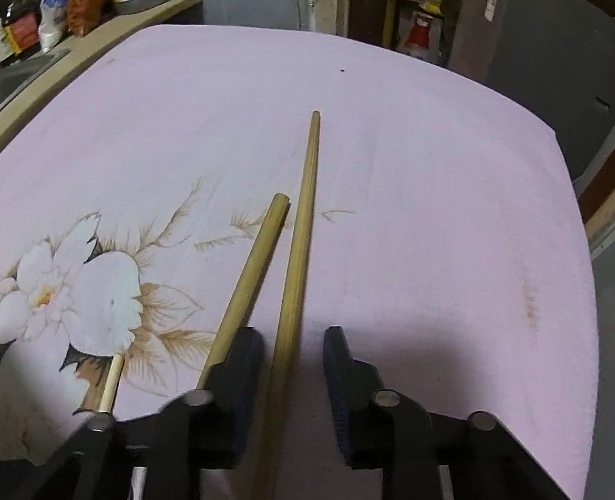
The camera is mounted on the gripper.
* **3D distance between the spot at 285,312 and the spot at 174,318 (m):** 0.046
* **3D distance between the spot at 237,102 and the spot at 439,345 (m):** 0.183
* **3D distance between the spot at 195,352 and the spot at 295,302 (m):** 0.044
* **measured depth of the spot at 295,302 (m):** 0.126
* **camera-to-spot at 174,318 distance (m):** 0.124
